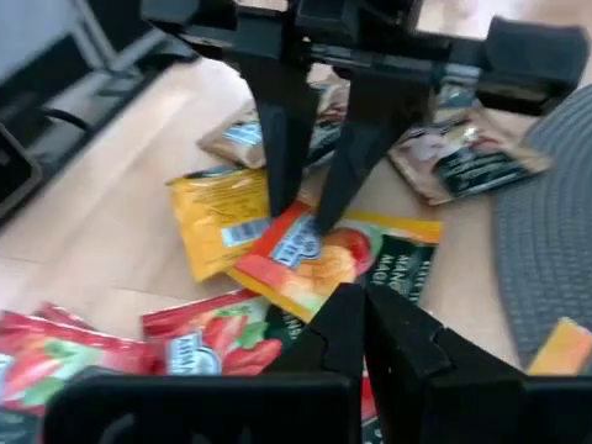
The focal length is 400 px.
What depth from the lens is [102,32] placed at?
228.8 cm

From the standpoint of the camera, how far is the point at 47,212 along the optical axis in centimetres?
23.7

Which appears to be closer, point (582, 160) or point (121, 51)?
point (582, 160)

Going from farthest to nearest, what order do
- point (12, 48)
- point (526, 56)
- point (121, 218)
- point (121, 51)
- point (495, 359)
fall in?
point (121, 51)
point (12, 48)
point (121, 218)
point (526, 56)
point (495, 359)

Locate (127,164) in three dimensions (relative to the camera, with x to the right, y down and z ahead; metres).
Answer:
(-0.105, -0.036, 0.258)

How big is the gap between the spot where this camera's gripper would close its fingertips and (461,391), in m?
0.06

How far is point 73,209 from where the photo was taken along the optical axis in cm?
23.5

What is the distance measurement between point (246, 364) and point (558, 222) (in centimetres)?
14.4

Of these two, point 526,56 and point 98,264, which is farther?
point 98,264

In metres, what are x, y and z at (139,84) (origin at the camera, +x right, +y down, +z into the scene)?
(-0.127, -0.113, 0.337)

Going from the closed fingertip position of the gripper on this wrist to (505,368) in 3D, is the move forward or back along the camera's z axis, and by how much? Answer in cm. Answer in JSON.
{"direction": "back", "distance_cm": 5.0}

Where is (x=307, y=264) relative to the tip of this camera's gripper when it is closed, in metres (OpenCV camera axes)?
(-0.013, -0.001, 0.064)

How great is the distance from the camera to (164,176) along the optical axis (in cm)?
24.2

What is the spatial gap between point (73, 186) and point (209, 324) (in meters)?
0.15

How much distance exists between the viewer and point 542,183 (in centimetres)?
18.5

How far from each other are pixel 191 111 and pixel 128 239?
0.12m

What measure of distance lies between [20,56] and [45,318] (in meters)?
2.23

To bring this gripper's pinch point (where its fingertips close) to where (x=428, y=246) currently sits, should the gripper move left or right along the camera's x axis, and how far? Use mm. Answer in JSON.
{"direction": "right", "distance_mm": 39}

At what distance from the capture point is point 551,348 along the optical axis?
5.19 inches

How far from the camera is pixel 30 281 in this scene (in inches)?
7.89

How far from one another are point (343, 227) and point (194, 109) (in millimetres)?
166

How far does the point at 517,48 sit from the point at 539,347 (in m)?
0.11

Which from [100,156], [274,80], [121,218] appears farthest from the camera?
[100,156]

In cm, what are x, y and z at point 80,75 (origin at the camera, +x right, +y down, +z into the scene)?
(-114.1, -77.8, 220.8)

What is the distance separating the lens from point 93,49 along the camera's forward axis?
7.378 feet

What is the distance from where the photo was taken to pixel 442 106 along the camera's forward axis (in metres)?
0.23
